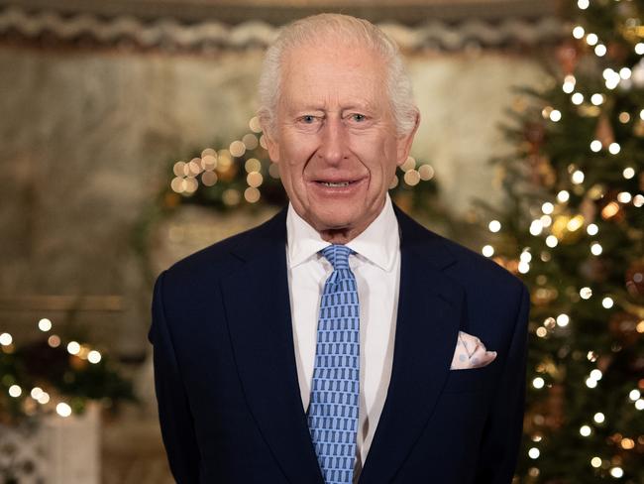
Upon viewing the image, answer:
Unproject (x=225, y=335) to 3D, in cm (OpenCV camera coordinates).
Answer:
(-19, 18, 209)

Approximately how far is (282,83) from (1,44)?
684 cm

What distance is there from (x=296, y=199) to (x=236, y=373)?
0.36 meters

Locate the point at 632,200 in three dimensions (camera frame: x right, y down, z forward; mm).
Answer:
(1230, -163, 4230)

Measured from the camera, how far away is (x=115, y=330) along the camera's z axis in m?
8.40

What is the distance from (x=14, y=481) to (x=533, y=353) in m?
2.42

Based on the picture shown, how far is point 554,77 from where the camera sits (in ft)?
15.5

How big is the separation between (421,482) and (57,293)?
6867mm

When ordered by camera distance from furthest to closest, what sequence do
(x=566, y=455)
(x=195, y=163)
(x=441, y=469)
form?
(x=195, y=163)
(x=566, y=455)
(x=441, y=469)

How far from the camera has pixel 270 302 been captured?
6.91 ft

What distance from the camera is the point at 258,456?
201cm

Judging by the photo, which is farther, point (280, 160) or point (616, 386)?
point (616, 386)

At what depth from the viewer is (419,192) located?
8109 millimetres

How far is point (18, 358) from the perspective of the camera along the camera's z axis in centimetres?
512

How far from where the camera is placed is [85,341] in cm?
578

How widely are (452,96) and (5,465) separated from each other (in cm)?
494

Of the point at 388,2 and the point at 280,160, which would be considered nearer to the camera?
the point at 280,160

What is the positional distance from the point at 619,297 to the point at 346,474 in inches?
93.2

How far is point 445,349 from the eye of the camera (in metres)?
2.06

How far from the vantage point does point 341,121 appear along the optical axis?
2.02 meters

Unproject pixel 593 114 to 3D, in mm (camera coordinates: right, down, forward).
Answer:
(1103, -516, 4332)

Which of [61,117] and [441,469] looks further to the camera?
[61,117]

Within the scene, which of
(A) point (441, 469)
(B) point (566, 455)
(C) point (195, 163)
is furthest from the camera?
(C) point (195, 163)
